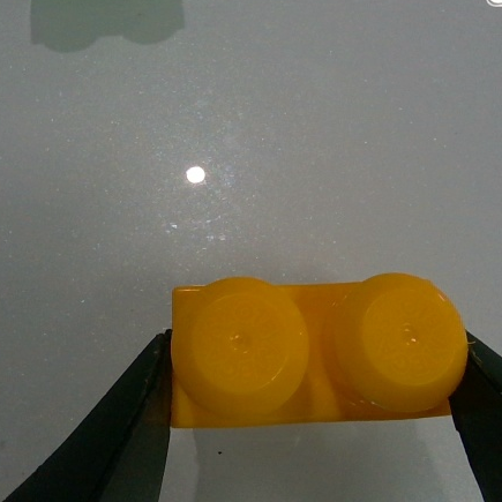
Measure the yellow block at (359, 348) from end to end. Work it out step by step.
Actual size ≈ 5.5 cm
Edges: (170, 353), (467, 346)
Size in pixels = √((467 − 170)² + (353 − 346)²) = 297 px
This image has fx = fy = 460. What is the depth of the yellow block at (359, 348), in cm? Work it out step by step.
Depth = focal length × actual size ÷ size in pixels = 460 × 5.5 ÷ 297 = 8.5 cm
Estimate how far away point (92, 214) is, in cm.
16.2
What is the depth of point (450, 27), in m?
0.196
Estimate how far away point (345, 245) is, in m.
0.159
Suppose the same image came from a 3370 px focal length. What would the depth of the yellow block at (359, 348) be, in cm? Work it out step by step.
Depth = focal length × actual size ÷ size in pixels = 3370 × 5.5 ÷ 297 = 62.4 cm
